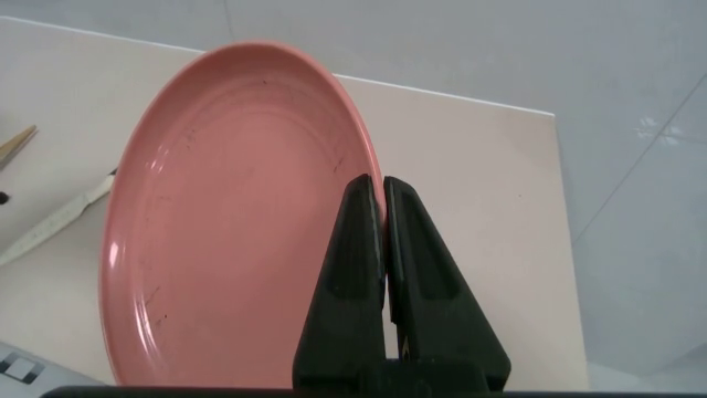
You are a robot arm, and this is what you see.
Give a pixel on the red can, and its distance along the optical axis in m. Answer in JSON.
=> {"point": null, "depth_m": null}
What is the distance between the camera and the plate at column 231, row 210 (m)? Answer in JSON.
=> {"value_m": 0.185}
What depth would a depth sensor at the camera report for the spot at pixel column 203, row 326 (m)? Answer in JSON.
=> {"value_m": 0.182}
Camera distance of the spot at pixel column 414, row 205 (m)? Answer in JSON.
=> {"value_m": 0.108}
